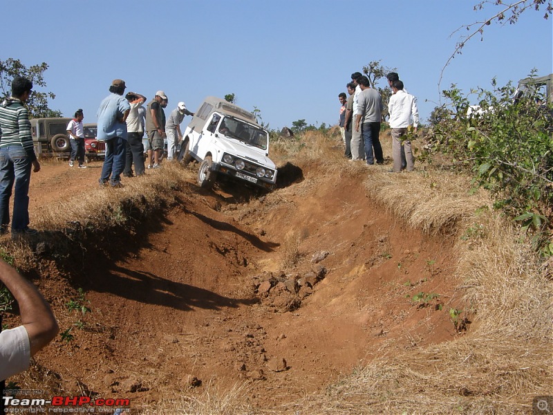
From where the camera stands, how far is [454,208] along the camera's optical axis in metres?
6.68

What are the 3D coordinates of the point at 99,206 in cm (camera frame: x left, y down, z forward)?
(242, -1, 782)

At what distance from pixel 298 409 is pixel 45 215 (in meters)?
4.32

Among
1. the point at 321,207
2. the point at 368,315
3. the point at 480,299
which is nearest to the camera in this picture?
the point at 480,299

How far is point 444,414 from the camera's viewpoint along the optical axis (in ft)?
12.4

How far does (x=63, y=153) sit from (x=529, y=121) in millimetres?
15786

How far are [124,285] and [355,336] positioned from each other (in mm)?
2881

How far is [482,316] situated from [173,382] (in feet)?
9.28

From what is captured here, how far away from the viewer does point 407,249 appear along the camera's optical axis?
736cm

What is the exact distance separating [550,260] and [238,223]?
22.9 feet

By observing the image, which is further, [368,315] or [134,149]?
[134,149]

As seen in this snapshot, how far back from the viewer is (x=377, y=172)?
10.5 meters

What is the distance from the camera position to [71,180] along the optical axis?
12.3m

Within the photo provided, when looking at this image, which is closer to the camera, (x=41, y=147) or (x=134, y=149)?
(x=134, y=149)

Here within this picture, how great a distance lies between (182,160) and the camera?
14578 mm

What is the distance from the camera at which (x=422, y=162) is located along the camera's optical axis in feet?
29.5

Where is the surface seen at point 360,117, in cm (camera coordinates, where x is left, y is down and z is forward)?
(-161, -171, 1092)

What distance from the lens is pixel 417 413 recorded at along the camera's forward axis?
12.5ft

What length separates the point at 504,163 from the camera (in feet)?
19.6

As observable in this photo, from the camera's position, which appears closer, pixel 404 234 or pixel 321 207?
pixel 404 234

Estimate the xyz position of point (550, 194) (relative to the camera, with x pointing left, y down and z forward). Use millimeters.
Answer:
(-2730, -127, 5680)

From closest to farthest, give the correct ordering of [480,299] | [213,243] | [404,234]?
[480,299]
[404,234]
[213,243]

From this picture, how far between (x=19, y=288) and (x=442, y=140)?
7.15 m
